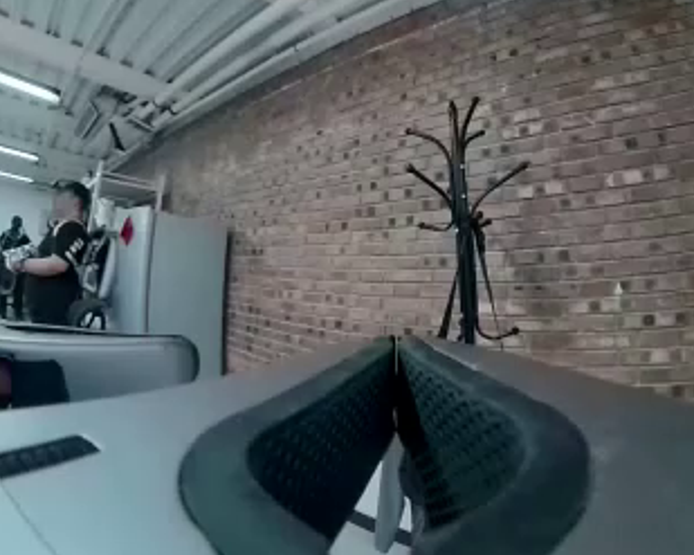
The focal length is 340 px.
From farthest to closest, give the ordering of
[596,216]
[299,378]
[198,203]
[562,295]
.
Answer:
[198,203], [562,295], [596,216], [299,378]

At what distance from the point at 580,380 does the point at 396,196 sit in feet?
4.619

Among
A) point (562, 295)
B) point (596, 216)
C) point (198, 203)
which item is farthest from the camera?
point (198, 203)

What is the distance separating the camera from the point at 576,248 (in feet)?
3.233

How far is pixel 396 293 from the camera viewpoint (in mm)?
1445

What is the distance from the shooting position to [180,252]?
6.473 ft

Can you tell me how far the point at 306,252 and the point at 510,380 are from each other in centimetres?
173.0

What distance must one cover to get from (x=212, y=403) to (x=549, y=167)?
4.111 feet

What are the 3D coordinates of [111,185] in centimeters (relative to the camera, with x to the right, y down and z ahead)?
(-216.4, -69.7, 275.5)

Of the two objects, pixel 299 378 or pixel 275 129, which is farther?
pixel 275 129

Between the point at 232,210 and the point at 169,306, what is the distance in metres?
0.745

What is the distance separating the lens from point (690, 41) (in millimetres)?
610

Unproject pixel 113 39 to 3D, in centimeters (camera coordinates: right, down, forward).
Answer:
(-200.5, -174.8, 206.3)

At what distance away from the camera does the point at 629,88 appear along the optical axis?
78.9 centimetres

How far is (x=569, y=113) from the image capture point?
0.940 meters

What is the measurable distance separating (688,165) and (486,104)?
2.549 feet

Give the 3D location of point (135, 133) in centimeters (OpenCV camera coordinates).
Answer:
(-233.6, -138.9, 319.3)

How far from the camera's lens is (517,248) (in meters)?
1.113

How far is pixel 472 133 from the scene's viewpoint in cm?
118.4

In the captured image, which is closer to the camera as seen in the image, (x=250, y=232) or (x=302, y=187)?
(x=302, y=187)

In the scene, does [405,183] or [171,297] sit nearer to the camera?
[405,183]

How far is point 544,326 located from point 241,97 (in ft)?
8.046

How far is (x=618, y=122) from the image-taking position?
0.837m
